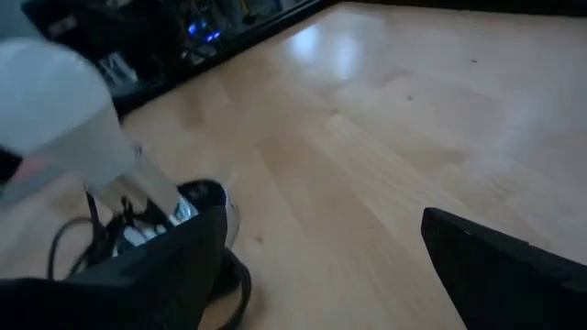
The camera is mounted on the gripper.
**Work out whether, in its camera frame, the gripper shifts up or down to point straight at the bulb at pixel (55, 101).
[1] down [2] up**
[2] up

